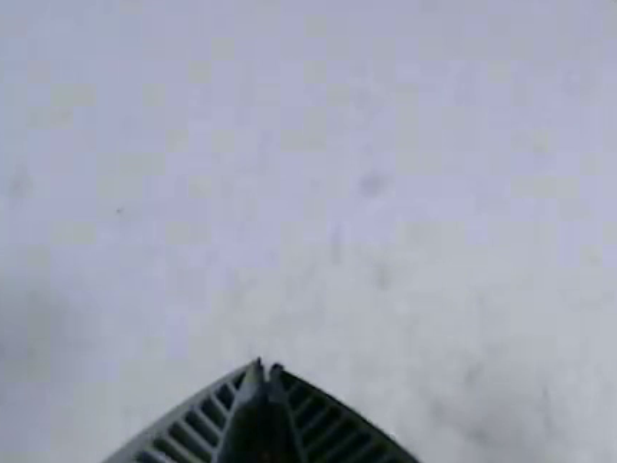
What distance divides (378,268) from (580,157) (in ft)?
0.384

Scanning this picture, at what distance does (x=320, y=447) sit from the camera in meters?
0.103

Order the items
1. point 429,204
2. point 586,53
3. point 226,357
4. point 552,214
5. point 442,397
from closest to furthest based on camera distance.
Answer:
point 226,357 → point 442,397 → point 429,204 → point 552,214 → point 586,53

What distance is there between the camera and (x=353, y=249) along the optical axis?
20.6 centimetres

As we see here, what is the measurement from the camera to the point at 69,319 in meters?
0.162

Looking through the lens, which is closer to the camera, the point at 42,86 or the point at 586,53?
the point at 42,86

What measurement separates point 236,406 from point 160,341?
0.207ft

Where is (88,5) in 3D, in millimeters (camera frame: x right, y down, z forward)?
(-66, -68, 198)

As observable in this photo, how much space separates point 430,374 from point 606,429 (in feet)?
0.233

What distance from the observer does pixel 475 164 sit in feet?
0.801

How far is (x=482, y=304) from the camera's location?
8.69 inches

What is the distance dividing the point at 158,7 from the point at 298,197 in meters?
0.075

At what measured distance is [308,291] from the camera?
0.635ft

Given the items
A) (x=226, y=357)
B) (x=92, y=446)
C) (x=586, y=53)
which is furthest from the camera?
(x=586, y=53)

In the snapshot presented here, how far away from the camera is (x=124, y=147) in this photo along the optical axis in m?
0.186

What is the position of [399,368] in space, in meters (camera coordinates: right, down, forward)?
(0.027, 0.042, 0.197)

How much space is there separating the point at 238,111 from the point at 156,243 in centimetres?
5.4

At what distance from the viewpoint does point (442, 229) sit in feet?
0.739

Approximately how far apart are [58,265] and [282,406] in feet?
0.270

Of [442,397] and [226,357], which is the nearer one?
[226,357]

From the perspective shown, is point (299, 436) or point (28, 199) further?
point (28, 199)

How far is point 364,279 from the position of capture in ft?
0.669

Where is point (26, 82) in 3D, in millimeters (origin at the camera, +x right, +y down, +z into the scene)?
(-78, -41, 181)
